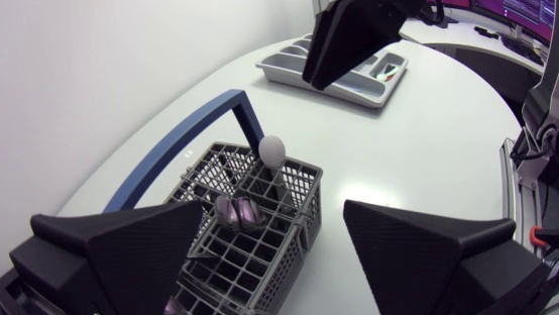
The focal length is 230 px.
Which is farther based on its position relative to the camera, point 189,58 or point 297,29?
point 297,29

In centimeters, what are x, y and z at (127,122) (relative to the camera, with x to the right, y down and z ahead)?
(-45.0, -10.0, 56.6)

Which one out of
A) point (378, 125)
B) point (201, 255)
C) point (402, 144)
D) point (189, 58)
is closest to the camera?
point (201, 255)

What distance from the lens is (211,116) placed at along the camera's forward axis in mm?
163

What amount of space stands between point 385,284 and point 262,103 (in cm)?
51.7

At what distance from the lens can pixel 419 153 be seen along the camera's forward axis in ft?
1.18

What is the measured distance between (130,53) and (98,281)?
2.217ft

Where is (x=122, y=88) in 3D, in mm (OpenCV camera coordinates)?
(-445, -193, 517)

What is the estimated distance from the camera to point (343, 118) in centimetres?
45.8

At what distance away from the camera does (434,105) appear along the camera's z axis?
439mm

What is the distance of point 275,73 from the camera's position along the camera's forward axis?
0.57 m

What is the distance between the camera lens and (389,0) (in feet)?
0.35

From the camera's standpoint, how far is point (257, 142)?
235mm

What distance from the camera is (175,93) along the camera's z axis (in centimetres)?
67.6

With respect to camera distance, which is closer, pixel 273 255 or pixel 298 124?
pixel 273 255

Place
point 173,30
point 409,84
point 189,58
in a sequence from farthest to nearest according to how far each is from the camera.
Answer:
point 189,58
point 173,30
point 409,84

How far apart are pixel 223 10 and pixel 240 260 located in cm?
82.7

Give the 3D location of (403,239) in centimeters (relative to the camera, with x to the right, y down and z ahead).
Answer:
(4.0, 2.7, 6.2)

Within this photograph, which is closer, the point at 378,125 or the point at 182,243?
the point at 182,243

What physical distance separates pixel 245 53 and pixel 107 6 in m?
0.59

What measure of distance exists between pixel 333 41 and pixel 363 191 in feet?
0.80

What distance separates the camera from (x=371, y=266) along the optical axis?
81 millimetres

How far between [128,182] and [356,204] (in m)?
0.13
